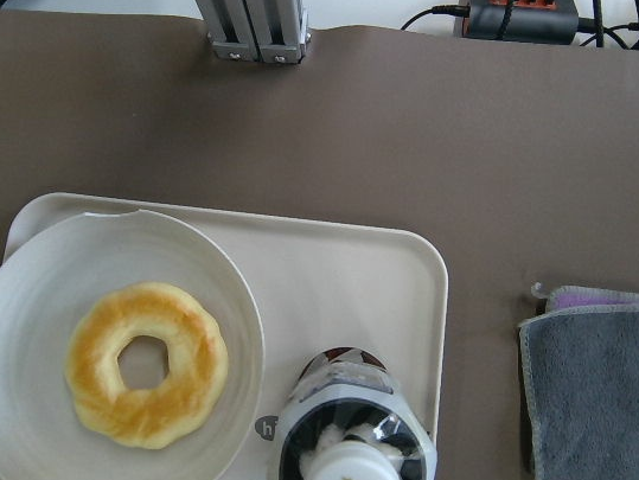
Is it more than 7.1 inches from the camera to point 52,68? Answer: Yes
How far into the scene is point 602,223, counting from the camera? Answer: Around 15 inches
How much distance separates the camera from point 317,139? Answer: Around 16 inches
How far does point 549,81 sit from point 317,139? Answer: Around 7 inches
